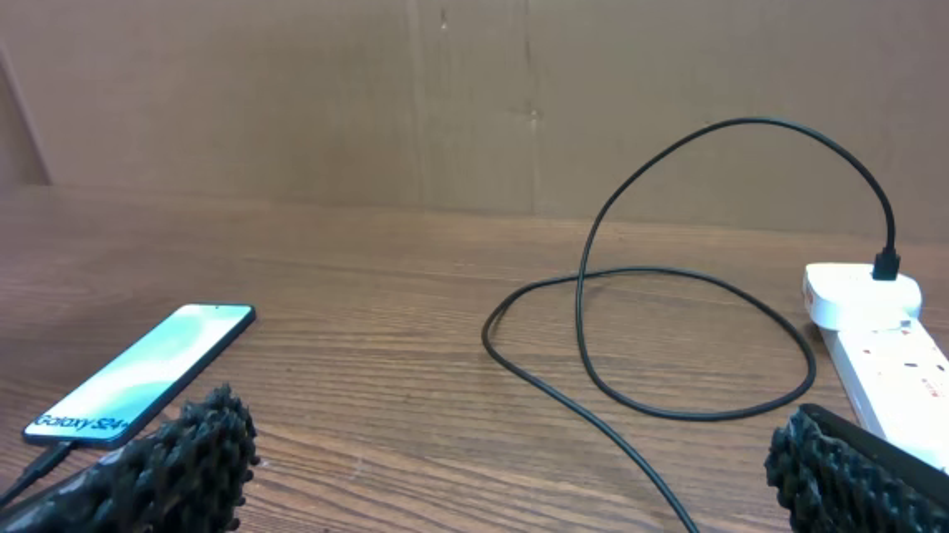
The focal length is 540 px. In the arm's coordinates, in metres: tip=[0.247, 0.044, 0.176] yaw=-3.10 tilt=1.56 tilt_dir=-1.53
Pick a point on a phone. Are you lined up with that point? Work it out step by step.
Phone: at (105, 410)
Spot straight below the gripper: below the image
Gap right in the image ≈ -0.299 m
Gap up in the image ≈ 0.207 m
Image right, in the arm's axes = (cos(yaw), sin(yaw)) = (cos(-3.10), sin(-3.10)) = (-0.999, -0.042)
Image up, in the arm's axes = (-sin(yaw), cos(yaw)) = (0.042, -0.999)
Move = gap right · image right + gap up · image up = -0.299 · (-0.999, -0.042) + 0.207 · (0.042, -0.999) = (0.307, -0.194) m
Goal = tip + move = (0.247, 0.044) + (0.307, -0.194) = (0.554, -0.150) m
Distance to move = √(0.307² + (-0.194)²) = 0.363 m
Lined up (within 0.02 m)? 0.363 ≥ 0.02, so no
